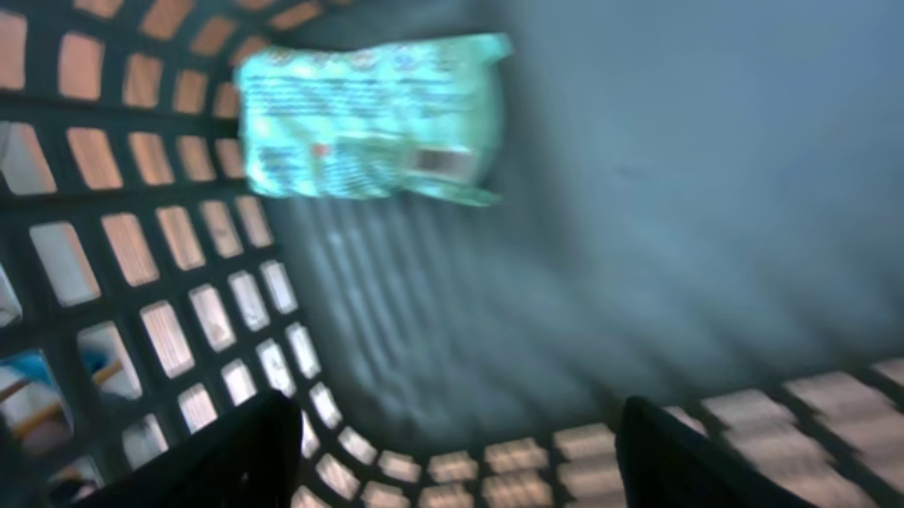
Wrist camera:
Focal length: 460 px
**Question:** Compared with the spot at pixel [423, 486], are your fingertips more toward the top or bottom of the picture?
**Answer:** top

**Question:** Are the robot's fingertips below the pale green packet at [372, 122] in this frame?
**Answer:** yes

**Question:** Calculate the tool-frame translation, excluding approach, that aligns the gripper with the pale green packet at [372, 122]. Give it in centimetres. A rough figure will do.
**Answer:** 4 centimetres to the left / 3 centimetres up

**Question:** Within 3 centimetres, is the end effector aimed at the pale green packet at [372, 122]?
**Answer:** no

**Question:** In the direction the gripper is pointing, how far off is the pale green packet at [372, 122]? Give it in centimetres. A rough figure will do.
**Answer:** approximately 15 centimetres

